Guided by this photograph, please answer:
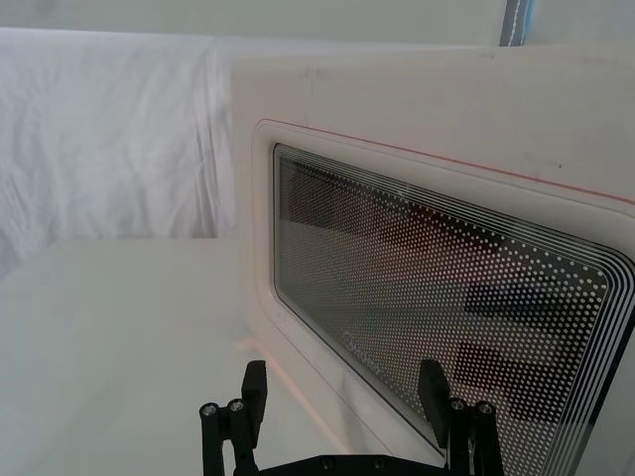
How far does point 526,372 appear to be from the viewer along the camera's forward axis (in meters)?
0.154

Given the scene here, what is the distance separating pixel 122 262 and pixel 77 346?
0.190m

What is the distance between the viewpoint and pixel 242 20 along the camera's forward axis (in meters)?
0.798

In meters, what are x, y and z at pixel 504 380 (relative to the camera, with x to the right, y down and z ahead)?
(0.077, 0.059, 0.163)

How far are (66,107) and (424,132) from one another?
644 millimetres

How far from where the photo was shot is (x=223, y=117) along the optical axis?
635mm

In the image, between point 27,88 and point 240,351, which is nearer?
point 240,351

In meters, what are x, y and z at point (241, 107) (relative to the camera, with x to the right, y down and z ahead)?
(-0.061, -0.101, 0.302)

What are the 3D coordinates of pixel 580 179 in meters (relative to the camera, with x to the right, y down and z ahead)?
(0.080, -0.018, 0.119)

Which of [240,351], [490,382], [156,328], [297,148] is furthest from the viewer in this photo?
[156,328]

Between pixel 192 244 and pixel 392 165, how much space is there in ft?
1.621

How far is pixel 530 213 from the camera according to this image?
0.136m

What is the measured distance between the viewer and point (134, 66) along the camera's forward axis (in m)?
0.597

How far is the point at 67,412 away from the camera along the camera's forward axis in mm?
311

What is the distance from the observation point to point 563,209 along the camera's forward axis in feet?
0.412

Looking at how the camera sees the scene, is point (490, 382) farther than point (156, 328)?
No

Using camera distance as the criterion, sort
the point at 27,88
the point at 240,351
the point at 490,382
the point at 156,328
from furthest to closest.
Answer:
the point at 27,88
the point at 156,328
the point at 240,351
the point at 490,382

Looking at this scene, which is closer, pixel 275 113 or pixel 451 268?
pixel 451 268

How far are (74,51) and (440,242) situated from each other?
25.70 inches

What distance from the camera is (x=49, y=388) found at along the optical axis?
13.15 inches

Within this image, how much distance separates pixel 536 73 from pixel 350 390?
8.08 inches

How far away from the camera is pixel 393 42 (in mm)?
827

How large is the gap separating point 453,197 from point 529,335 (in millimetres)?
61
